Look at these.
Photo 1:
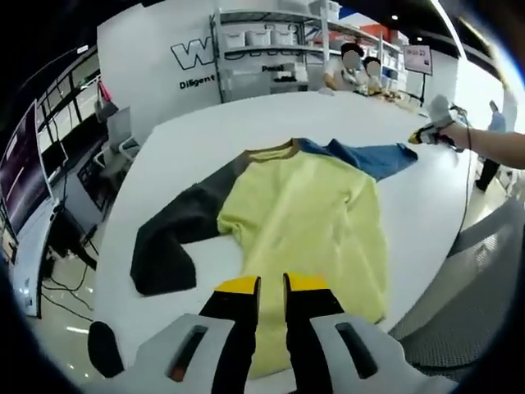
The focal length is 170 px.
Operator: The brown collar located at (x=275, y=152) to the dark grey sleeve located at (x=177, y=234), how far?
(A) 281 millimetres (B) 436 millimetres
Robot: A
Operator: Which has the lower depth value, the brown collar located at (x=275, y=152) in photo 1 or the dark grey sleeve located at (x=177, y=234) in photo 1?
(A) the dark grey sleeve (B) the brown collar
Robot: A
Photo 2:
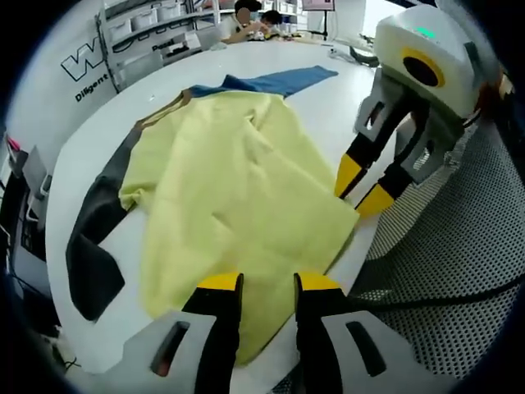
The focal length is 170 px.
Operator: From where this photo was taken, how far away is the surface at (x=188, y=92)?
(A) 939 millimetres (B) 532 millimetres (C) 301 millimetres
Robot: C
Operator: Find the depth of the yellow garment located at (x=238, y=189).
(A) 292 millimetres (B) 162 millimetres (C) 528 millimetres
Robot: B
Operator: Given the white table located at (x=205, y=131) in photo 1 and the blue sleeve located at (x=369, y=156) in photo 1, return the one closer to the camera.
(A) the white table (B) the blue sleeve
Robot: B
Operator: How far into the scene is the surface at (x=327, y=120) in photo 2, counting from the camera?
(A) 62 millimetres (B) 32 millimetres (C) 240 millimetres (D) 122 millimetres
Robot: C
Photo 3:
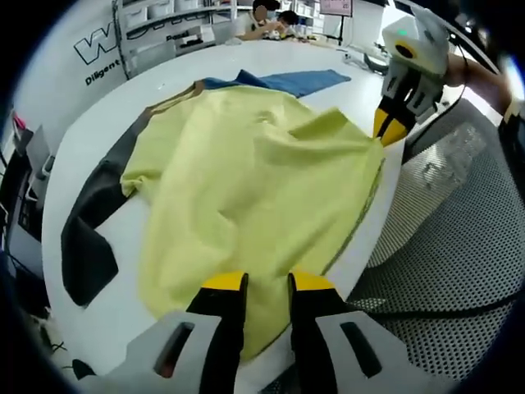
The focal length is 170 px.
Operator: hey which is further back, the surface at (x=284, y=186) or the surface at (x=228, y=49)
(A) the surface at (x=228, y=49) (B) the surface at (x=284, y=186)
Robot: A
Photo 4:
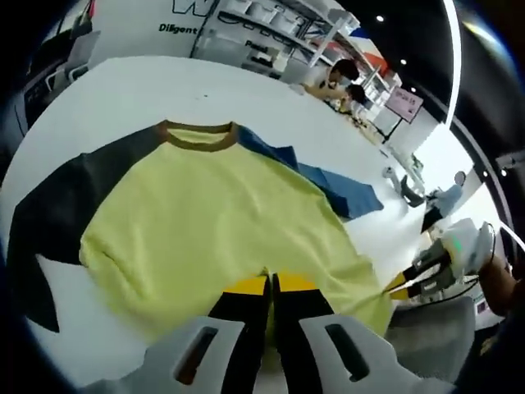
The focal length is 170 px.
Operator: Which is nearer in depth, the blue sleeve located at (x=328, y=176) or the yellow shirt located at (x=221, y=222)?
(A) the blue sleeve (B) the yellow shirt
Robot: B
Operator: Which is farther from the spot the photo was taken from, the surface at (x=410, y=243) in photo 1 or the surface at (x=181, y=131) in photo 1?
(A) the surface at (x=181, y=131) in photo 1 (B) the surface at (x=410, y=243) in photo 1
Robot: A
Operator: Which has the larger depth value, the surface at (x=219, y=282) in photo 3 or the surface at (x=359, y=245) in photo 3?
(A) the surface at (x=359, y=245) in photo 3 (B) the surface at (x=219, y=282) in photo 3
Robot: A
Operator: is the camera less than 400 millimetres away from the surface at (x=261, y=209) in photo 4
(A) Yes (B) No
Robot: A
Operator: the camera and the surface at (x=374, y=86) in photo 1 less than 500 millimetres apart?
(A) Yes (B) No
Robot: B
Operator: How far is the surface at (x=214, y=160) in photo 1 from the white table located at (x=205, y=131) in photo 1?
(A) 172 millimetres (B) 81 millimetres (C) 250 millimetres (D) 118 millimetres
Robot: C
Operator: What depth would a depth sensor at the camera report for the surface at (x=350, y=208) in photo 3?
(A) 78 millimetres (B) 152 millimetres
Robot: B
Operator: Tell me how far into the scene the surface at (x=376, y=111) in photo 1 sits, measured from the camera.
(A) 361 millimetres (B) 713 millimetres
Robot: B
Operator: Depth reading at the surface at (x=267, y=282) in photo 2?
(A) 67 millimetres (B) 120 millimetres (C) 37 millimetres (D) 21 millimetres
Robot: B
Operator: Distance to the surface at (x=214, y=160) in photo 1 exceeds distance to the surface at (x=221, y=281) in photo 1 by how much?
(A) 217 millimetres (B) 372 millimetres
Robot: A
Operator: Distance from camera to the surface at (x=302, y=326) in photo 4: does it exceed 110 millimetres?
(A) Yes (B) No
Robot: B
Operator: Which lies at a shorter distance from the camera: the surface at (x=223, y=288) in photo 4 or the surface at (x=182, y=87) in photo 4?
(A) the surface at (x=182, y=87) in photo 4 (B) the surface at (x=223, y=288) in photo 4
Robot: B
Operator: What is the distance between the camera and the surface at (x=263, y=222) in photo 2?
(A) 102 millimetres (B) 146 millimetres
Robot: B
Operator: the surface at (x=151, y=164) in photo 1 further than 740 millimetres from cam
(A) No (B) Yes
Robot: A
